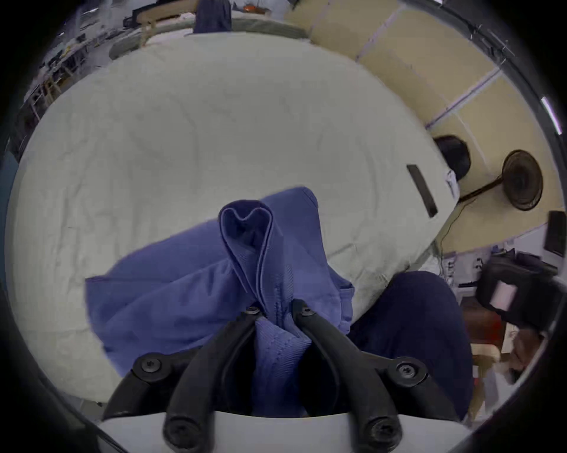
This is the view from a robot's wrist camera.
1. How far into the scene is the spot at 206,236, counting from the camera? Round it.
17 centimeters
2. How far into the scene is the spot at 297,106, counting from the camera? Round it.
27 centimeters
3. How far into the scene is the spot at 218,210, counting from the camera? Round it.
18 centimeters
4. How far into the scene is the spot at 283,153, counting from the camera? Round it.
23 centimeters
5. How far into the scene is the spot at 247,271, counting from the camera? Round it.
10 centimeters
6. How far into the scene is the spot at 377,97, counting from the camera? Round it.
44 centimeters
